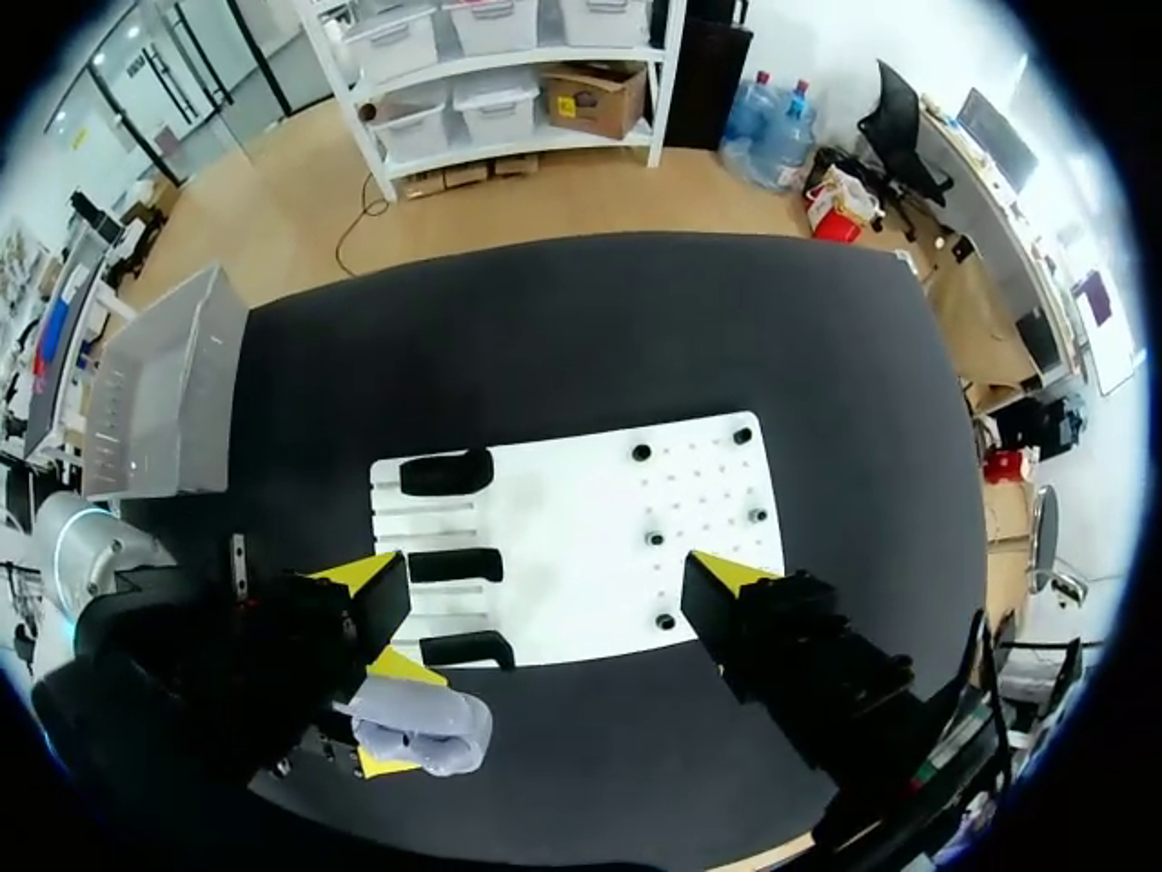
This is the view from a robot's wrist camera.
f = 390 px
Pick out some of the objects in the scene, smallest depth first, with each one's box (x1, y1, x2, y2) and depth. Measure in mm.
white pegboard: [370, 412, 784, 665]; 248 mm
white plastic storage box: [369, 84, 448, 162]; 1011 mm
blue water bottle: [750, 80, 815, 191]; 1139 mm
white storage shelf: [385, 116, 652, 180]; 1193 mm
brown cardboard box: [494, 153, 539, 176]; 1313 mm
brown cardboard box: [445, 162, 488, 189]; 1313 mm
brown cardboard box: [399, 171, 445, 200]; 1315 mm

